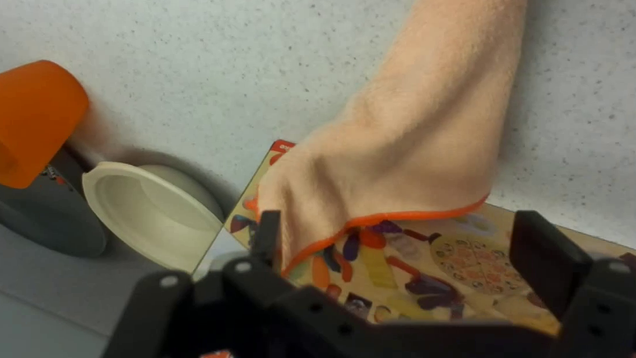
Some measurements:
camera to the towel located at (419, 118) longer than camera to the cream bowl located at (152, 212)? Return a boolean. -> False
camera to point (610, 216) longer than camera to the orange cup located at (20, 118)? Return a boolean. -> False
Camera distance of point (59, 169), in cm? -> I'd estimate 37.9 centimeters.
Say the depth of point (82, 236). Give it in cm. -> I'd say 48.9 centimeters.
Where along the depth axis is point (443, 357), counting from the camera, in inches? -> I'd say 3.4 inches.
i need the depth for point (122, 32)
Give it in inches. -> It's 10.8 inches away.
